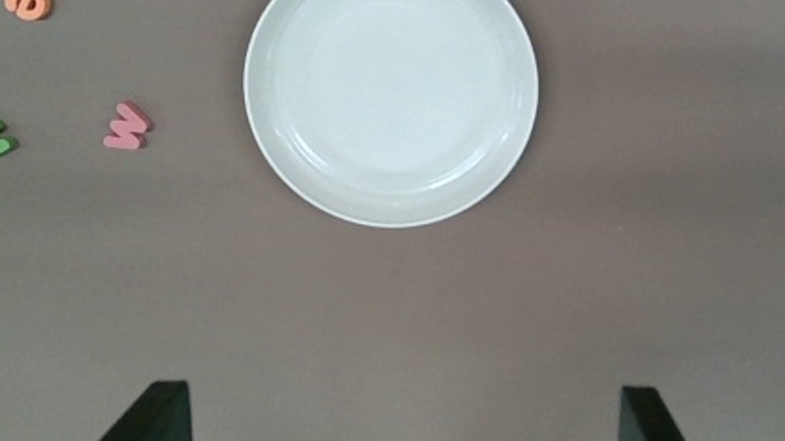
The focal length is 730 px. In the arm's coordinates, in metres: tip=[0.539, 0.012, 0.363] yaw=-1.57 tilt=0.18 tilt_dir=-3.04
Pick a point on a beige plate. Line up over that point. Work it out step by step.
Beige plate: pixel (392, 85)
Where the gripper would land: (429, 70)
Error right in the picture ≈ -0.027 m
Error up in the picture ≈ -0.010 m
Picture right, in the arm's axes = (cos(yaw), sin(yaw)) = (cos(-1.57), sin(-1.57)) = (0.001, -1.000)
Picture up, in the arm's axes = (-sin(yaw), cos(yaw)) = (1.000, 0.001)
Move = error right × picture right + error up × picture up = -0.027 × (0.001, -1.000) + (-0.010) × (1.000, 0.001) = (-0.010, 0.027) m
Target = tip + move = (0.539, 0.012) + (-0.010, 0.027) = (0.529, 0.039) m
Distance to move = √((-0.010)² + 0.027²) = 0.029 m
Lined up before the move (within 0.02 m)? 0.029 ≥ 0.02, so no
